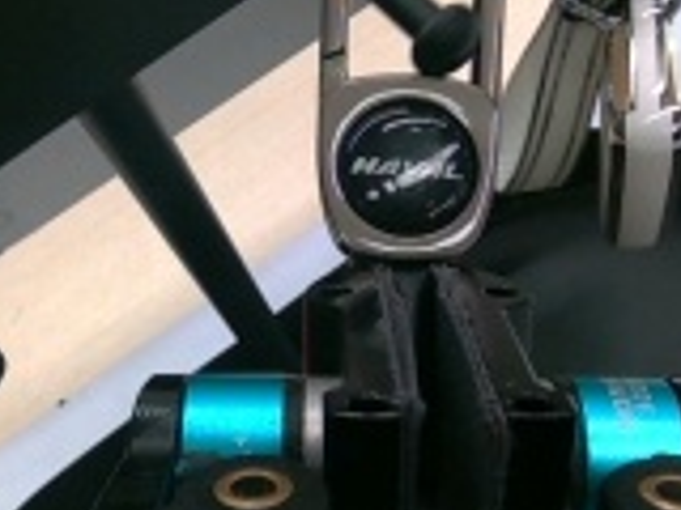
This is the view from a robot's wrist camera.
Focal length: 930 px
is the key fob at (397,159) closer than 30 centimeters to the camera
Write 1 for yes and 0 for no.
1

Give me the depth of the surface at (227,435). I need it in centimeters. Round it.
9 centimeters

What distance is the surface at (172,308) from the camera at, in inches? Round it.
13 inches

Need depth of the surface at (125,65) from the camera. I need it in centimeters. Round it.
13 centimeters

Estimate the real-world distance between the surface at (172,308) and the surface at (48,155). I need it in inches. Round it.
38 inches

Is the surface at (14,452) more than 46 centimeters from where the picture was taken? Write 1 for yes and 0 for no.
0

